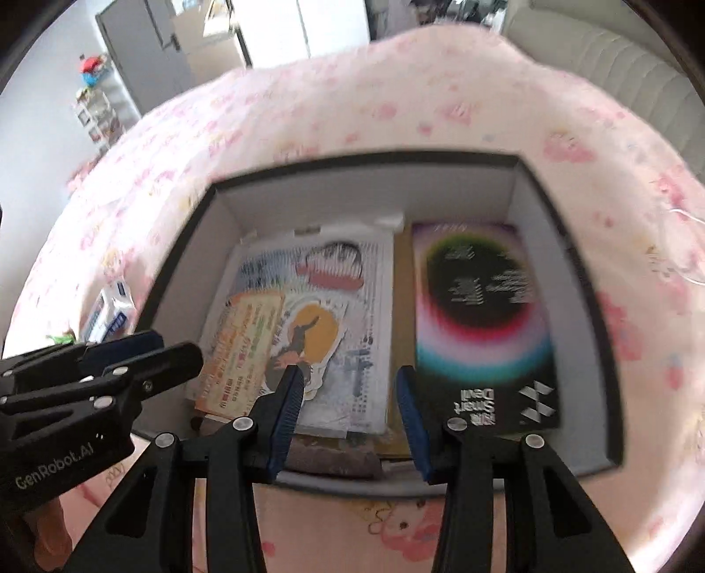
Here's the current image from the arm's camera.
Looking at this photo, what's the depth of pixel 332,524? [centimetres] 16.2 centimetres or so.
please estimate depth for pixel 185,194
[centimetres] It's roughly 38.0 centimetres from the lens.
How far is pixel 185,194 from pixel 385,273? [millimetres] I'd say 388 millimetres.
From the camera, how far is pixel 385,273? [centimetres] About 21.3 centimetres from the camera.
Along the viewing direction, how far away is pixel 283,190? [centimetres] Estimated at 23.6 centimetres.
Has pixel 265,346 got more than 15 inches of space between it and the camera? no
